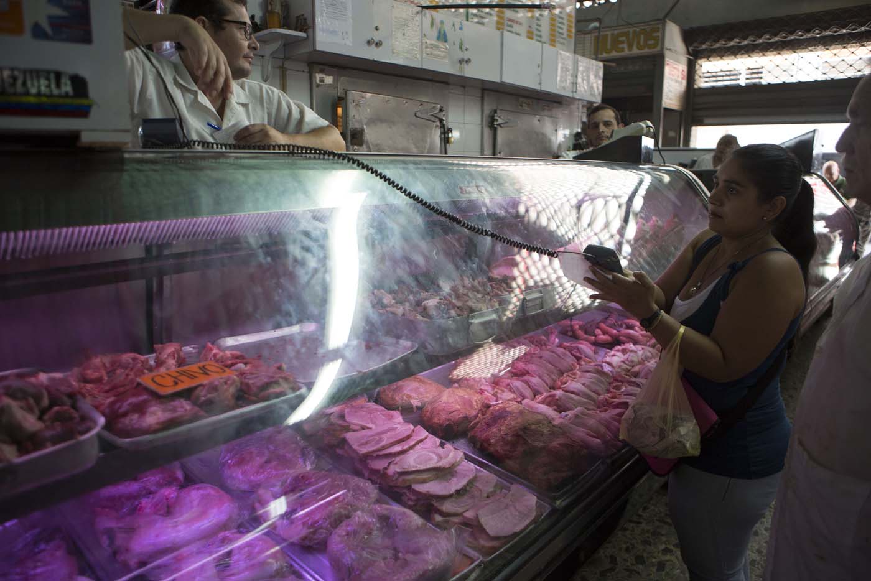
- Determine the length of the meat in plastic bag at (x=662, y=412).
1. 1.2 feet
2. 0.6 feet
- 1
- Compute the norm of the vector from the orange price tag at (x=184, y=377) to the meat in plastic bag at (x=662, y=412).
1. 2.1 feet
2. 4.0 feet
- 2
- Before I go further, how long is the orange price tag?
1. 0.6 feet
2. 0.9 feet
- 1
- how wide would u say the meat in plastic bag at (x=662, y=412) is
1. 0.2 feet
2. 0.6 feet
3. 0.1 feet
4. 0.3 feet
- 2
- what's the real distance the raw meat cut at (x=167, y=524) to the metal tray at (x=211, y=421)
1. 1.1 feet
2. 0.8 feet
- 1
